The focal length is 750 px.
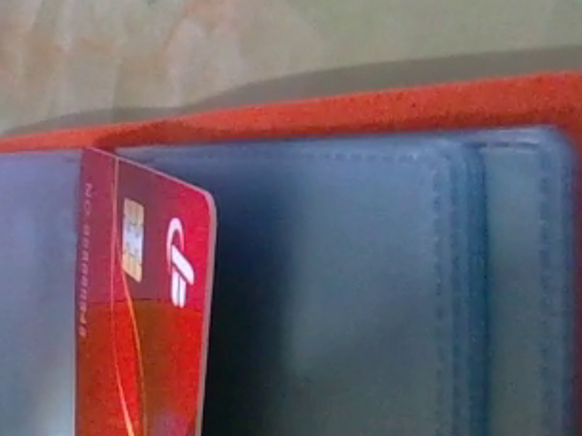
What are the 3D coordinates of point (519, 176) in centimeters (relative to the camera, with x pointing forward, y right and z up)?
(7.4, 2.1, 0.4)

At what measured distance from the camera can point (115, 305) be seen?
11.6 cm

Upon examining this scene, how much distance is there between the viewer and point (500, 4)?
3.17 inches

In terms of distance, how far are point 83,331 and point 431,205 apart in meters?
0.074

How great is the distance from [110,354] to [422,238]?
0.061m

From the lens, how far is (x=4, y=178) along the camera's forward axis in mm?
157

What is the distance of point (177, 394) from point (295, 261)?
0.024 meters

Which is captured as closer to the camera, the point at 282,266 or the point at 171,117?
the point at 282,266

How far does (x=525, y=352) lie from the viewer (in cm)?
7.5

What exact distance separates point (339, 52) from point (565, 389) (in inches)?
1.85

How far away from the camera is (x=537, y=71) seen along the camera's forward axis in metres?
0.078

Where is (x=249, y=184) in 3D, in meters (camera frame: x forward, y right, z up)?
(0.096, -0.005, 0.004)

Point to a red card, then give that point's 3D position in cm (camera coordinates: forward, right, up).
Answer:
(142, 329), at (10.7, -2.2, -1.6)

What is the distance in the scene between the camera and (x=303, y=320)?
91 millimetres

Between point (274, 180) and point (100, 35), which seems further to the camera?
point (100, 35)

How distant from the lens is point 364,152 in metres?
0.084

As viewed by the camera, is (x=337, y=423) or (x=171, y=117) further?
(x=171, y=117)

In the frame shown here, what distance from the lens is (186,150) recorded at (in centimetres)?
11.1
